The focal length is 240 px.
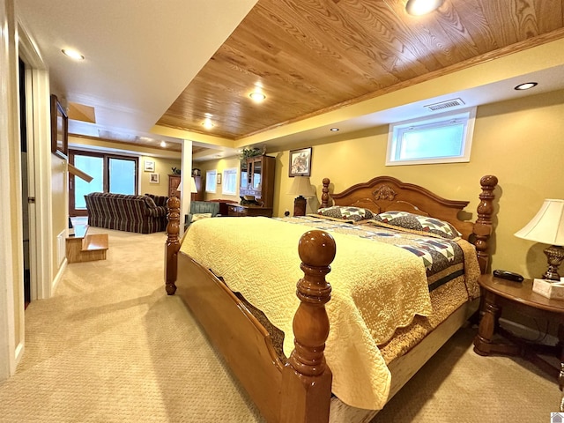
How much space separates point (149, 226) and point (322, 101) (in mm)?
4421

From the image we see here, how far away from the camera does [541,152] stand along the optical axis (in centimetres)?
195

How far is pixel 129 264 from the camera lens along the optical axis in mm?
3156

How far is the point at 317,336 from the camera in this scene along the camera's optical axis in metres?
0.71

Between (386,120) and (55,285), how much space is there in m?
3.96

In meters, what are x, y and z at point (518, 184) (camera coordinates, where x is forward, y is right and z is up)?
(2.07, 2.06, 0.23)

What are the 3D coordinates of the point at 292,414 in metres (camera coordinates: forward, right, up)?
(0.82, 0.03, -0.70)

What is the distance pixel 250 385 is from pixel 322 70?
2.47m

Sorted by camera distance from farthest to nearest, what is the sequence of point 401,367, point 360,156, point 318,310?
1. point 360,156
2. point 401,367
3. point 318,310

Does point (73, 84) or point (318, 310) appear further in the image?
point (73, 84)

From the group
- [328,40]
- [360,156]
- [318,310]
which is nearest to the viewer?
[318,310]

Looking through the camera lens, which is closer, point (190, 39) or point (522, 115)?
point (190, 39)

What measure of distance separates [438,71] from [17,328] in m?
3.56

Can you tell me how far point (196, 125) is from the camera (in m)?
4.41

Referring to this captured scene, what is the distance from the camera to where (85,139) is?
235 inches

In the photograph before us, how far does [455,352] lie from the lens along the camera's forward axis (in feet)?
5.71

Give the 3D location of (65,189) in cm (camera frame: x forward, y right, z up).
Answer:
(306, -279, 28)

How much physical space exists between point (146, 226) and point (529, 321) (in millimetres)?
5976

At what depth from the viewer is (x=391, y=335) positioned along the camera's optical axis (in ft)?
3.48

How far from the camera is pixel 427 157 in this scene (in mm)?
2703

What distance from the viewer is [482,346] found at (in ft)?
5.60

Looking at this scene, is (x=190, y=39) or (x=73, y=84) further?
(x=73, y=84)

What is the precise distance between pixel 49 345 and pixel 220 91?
2.73 metres
